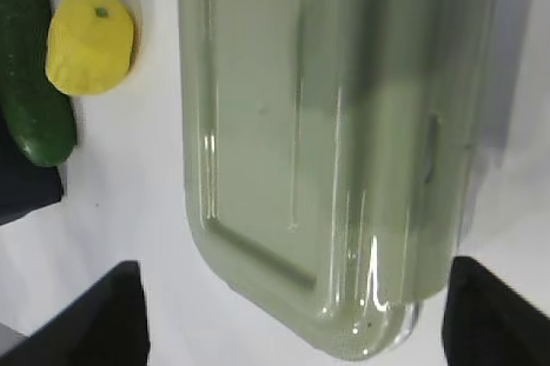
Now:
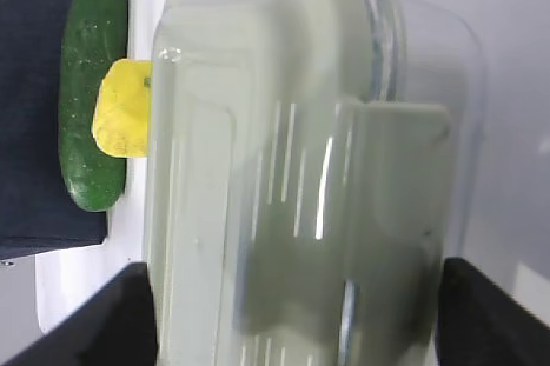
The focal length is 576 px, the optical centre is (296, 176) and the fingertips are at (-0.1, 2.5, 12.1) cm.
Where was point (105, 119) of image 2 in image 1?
[63, 55]
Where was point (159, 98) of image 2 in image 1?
out of view
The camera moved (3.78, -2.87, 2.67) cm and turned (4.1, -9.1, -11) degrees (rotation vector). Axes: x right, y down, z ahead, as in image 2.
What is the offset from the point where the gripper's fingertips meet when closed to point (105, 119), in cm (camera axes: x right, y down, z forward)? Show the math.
Same point in image 1: (63, 55)
Lens distortion: small
With the camera's turn undone = (63, 55) rotated by (-4.1, 9.1, 11) degrees = (187, 71)
Disparity in x = 187 - 105 = 82 px
Pixels from centre = 187 - 296 = -109 px
Depth = (focal length * move right - pixels from centre * move ahead) / disparity = (576 * 3.78 - (-109) * 2.67) / 82 = (2177.28 - (-291.03)) / 82 = 2468.31 / 82 = 30.1 cm
Right of the camera = (x - centre x) * depth / focal length = (105 - 296) * 30.1 / 576 = -10.0 cm
Down from the camera = (y - centre y) * depth / focal length = (119 - 176) * 30.1 / 576 = -3.0 cm
From the fingertips = (right, down, depth) - fingertips = (-10.0, -3.0, 30.1) - (-0.1, 2.5, 12.1) = (-9.9, -5.5, 18.0) cm
Would closing now pinch that exact spot? no
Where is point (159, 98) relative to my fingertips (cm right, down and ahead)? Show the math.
Same point in image 1: out of view, so can't triangulate
Depth: about 15.5 cm
Right of the camera = (x - centre x) * depth / focal length = (159 - 296) * 15.5 / 576 = -3.7 cm
Down from the camera = (y - centre y) * depth / focal length = (98 - 176) * 15.5 / 576 = -2.1 cm
From the fingertips = (right, down, depth) - fingertips = (-3.7, -2.1, 15.5) - (-0.1, 2.5, 12.1) = (-3.6, -4.6, 3.4) cm
Would closing now pinch that exact spot? no
